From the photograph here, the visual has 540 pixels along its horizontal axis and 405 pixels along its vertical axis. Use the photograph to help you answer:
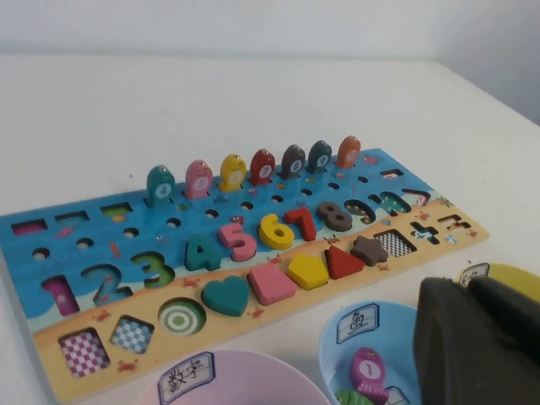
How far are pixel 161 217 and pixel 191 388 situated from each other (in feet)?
0.594

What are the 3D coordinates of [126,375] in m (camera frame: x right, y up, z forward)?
(-0.093, -0.108, 0.331)

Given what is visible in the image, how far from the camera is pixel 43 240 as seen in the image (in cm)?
40.5

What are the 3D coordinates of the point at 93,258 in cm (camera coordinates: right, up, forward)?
(-13.8, -4.0, 39.9)

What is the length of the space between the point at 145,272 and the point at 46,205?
4.60 inches

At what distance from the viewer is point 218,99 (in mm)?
681

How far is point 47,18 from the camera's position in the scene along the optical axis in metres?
0.649

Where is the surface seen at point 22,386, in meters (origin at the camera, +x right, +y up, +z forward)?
(-0.151, -0.109, 0.315)

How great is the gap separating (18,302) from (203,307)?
127 millimetres

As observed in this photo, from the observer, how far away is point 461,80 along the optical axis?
0.972 meters

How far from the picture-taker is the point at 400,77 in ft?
2.991

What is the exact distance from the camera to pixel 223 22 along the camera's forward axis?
0.770 metres

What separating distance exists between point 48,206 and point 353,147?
32.5 cm

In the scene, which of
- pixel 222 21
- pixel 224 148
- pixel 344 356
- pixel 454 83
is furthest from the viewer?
pixel 454 83

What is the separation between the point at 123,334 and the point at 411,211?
33.9 cm

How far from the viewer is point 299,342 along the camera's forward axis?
0.384m

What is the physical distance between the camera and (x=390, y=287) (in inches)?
17.99

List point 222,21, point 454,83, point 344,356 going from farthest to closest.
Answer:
point 454,83 > point 222,21 > point 344,356

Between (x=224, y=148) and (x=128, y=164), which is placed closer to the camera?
(x=128, y=164)

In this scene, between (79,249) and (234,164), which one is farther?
(234,164)

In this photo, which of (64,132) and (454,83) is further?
(454,83)

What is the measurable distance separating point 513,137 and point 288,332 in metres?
0.590

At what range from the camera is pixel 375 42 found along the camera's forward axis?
937 millimetres
